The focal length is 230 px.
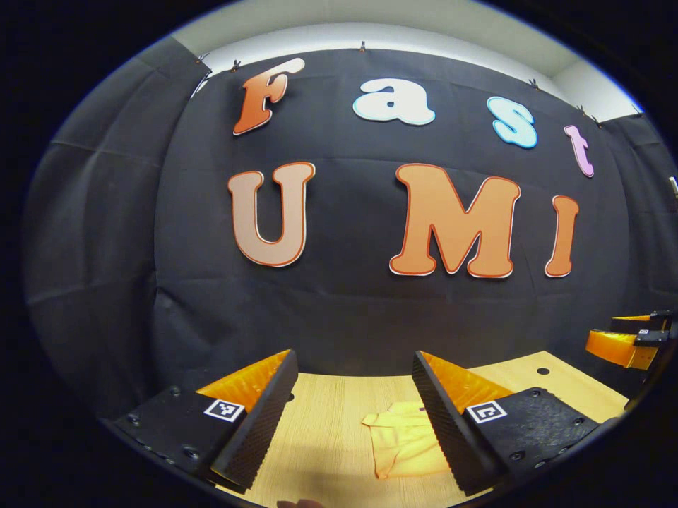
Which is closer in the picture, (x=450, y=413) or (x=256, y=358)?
(x=450, y=413)

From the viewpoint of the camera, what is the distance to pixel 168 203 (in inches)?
23.46

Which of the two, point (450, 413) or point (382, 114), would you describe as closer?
point (450, 413)

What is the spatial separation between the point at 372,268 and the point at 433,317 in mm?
237

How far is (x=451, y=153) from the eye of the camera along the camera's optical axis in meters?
0.516

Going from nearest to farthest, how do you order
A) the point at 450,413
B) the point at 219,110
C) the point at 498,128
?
1. the point at 450,413
2. the point at 498,128
3. the point at 219,110

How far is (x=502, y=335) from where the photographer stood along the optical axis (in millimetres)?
510

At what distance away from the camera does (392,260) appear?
57.8cm

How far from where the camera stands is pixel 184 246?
0.624m

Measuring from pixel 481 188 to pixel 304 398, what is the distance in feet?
2.624

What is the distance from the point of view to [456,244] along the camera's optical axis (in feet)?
1.762

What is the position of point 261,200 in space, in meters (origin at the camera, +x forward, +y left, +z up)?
(0.645, 0.238, 0.187)

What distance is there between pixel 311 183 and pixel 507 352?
2.806 ft

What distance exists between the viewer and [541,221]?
0.464 metres

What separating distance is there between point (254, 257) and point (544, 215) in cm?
90.4

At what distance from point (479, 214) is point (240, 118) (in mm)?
862

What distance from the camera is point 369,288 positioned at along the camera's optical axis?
1.960 feet

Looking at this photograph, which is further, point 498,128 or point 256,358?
point 256,358

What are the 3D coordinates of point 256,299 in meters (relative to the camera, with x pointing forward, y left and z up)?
(0.675, 0.267, -0.163)

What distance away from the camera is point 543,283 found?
18.79 inches

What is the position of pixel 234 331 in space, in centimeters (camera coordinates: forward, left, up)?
(66.8, 35.9, -29.2)

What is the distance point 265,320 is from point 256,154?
60.8 centimetres

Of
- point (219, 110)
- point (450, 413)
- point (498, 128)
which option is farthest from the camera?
point (219, 110)
